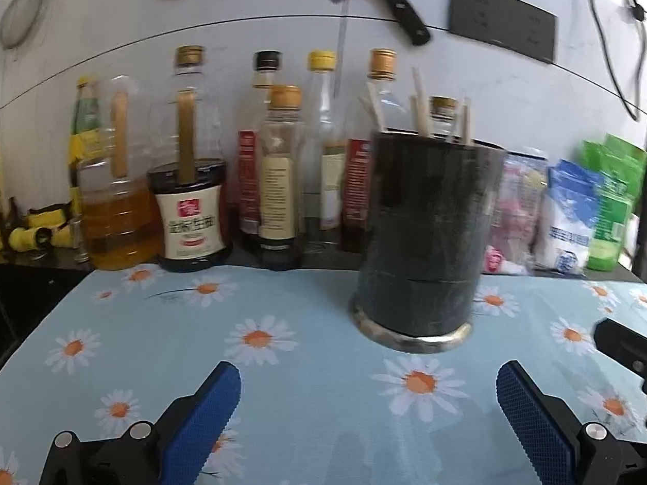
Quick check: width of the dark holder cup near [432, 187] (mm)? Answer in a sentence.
Edge to edge, the dark holder cup near [432, 187] spans 91 mm.

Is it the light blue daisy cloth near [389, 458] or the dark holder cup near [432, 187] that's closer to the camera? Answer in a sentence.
Of the light blue daisy cloth near [389, 458] and the dark holder cup near [432, 187], the shallower in depth is the light blue daisy cloth.

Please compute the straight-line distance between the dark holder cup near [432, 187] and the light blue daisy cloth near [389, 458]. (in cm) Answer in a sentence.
From the dark holder cup near [432, 187] to the light blue daisy cloth near [389, 458] it is 17.0 cm.

